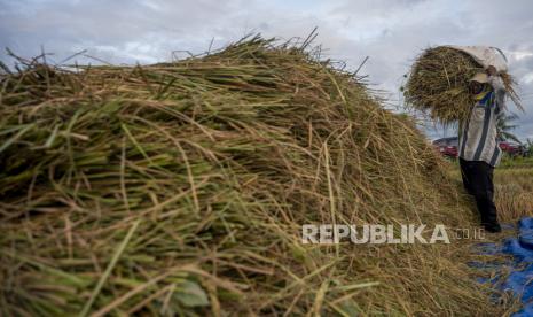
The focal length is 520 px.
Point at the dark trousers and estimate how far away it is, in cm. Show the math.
Location: (480, 190)
Edges: (471, 161), (494, 230)
Size in the image = √((494 − 471)² + (230 − 161)²) = 73 px
True size ≈ 68.8 cm
Depth = focal length × true size / size in the image = 520 × 68.8 / 73 = 490.1 cm
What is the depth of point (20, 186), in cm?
226.8
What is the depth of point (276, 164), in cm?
253.5
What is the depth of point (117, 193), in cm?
227.5
